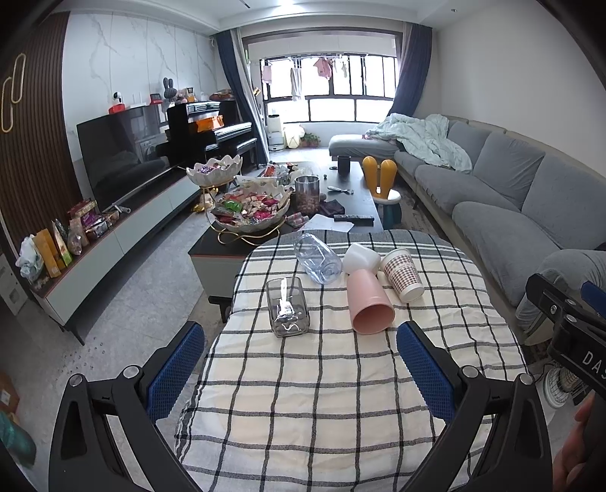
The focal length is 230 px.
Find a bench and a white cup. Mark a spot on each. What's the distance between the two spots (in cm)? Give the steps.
Bench: at (341, 397), depth ≈ 27.7 cm
White cup: at (360, 258), depth ≈ 43.8 cm
Difference in the image plane ≈ 20.0 cm
Depth difference = 43.8 − 27.7 = 16.1 cm
Total distance = √(difference in the image plane² + depth difference²) = √(20.0² + 16.1²) = 25.7 cm
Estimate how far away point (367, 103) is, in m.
3.642
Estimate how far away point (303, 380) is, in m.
0.304
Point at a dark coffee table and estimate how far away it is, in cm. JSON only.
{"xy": [356, 189], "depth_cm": 113.9}
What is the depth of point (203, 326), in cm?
95.5
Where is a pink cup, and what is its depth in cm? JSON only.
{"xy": [369, 302], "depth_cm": 33.0}
